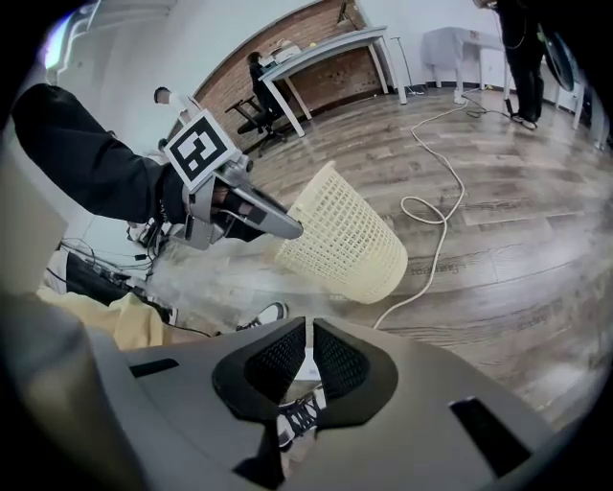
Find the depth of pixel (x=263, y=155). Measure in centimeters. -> It's 161.8 cm away.
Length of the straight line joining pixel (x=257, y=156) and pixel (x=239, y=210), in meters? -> ~2.110 m
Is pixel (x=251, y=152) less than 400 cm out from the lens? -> Yes
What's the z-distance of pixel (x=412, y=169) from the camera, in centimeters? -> It's about 51.5 cm away.
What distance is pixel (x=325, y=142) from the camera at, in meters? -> Looks like 1.018 m.
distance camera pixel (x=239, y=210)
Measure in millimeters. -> Its depth is about 161 mm.
